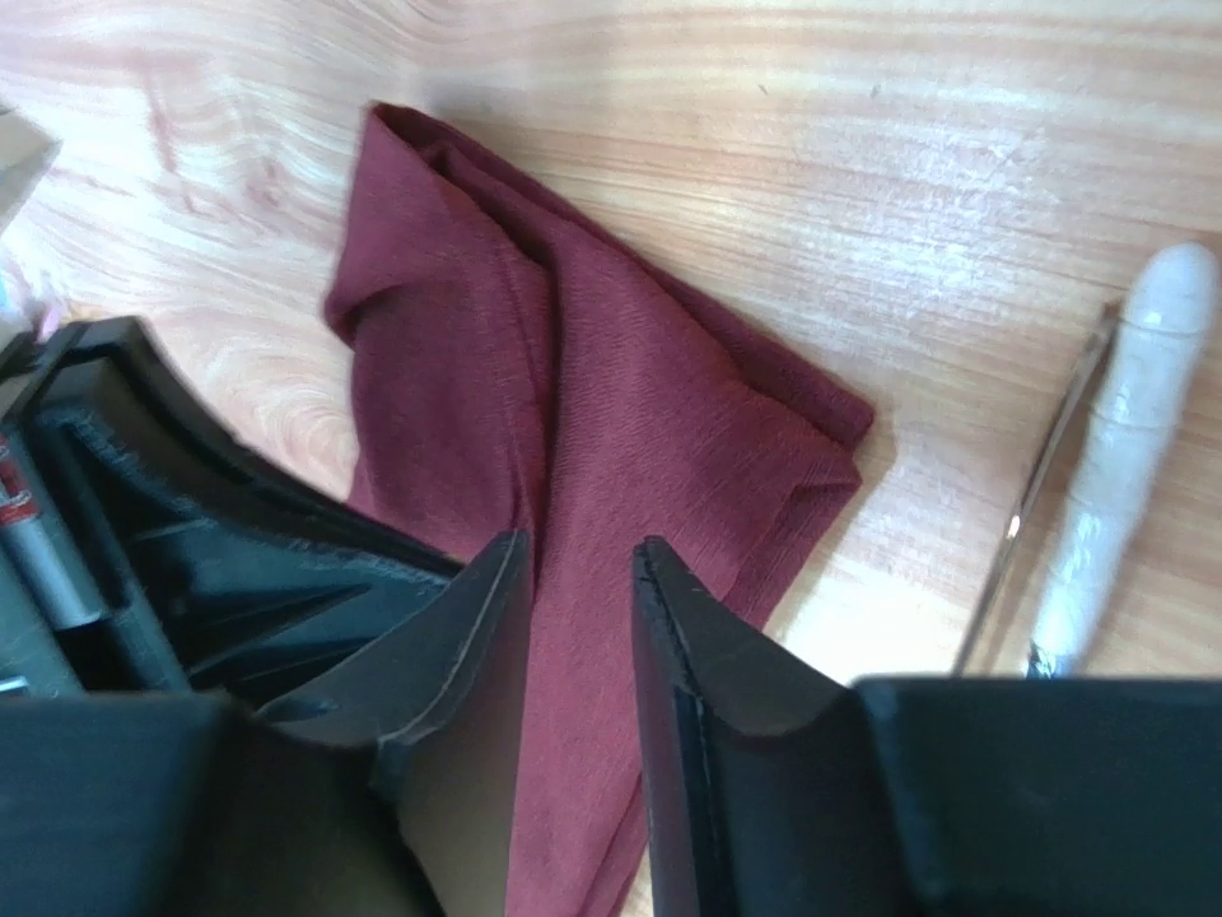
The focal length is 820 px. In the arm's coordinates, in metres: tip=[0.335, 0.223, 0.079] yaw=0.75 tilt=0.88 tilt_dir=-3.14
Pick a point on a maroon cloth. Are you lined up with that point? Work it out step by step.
Maroon cloth: at (582, 409)
Going straight down, the gripper lands at: (735, 472)
Gap right in the image ~ -0.048 m
Gap up in the image ~ 0.006 m
Image right, in the arm's axes = (cos(yaw), sin(yaw)) = (cos(0.75), sin(0.75)) = (0.732, 0.682)
Image up, in the arm's axes = (-sin(yaw), cos(yaw)) = (-0.682, 0.732)
Move = gap right * image right + gap up * image up = -0.048 * (0.732, 0.682) + 0.006 * (-0.682, 0.732) = (-0.039, -0.028) m
New position = tip + move = (0.335, 0.223) + (-0.039, -0.028) = (0.296, 0.195) m
Length of the move = sqrt((-0.039)**2 + (-0.028)**2) = 0.048 m
Lined up (within 0.02 m)? 0.048 >= 0.02, so no
